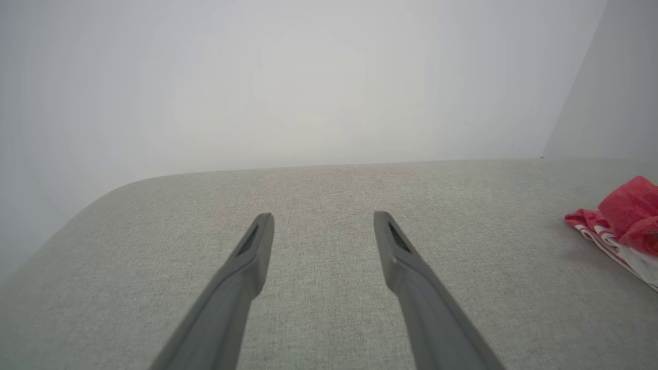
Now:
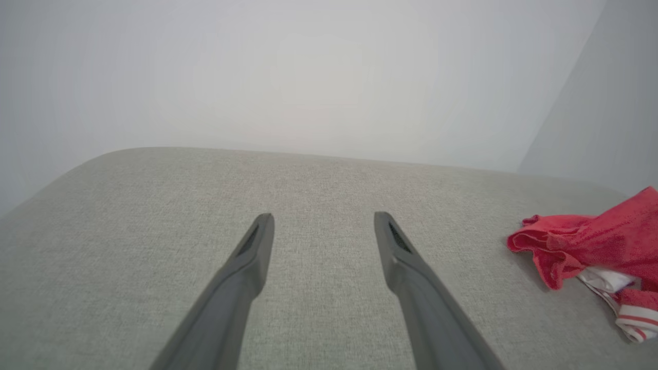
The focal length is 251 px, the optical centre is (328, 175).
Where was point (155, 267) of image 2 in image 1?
[166, 317]
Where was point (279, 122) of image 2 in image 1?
[285, 134]
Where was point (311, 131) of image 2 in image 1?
[319, 139]
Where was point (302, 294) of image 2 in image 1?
[327, 336]
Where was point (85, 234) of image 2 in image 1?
[94, 283]
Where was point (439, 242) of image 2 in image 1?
[474, 255]
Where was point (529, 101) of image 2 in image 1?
[547, 79]
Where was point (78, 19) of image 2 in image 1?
[74, 57]
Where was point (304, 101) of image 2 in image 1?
[307, 110]
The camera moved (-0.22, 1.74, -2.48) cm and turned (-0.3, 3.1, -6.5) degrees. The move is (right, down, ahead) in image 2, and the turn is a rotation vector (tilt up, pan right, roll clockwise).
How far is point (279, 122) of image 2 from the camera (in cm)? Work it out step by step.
In image 1: (285, 134)
Lens distortion: small
Without the rotation = (285, 134) rotated by (0.3, -3.1, 6.5) degrees = (276, 127)
Shift in y = 127 - 122 = 5 px, too small to triangulate
Depth by eye ≈ 59.4 cm
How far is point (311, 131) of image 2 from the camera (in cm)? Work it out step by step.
In image 1: (319, 139)
Lens distortion: small
Without the rotation = (319, 139) rotated by (0.3, -3.1, 6.5) degrees = (310, 136)
Shift in y = 136 - 131 = 5 px, too small to triangulate
Depth by eye ≈ 61.2 cm
